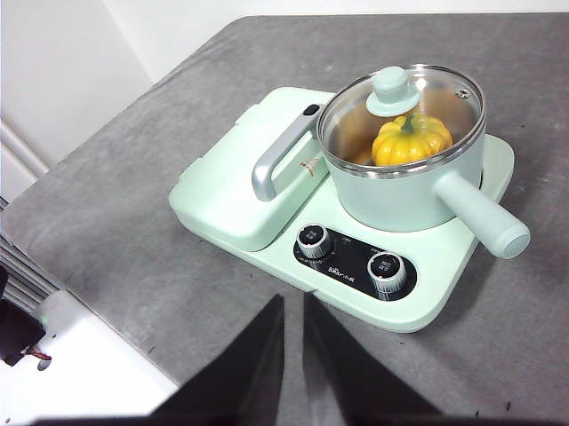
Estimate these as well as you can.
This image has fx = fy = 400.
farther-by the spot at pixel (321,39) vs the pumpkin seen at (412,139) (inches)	17.1
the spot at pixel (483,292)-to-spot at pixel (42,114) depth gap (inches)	38.2
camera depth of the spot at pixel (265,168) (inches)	16.9
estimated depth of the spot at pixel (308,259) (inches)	16.2
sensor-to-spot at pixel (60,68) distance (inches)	53.6
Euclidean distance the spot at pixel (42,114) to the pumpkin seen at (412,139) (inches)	54.5
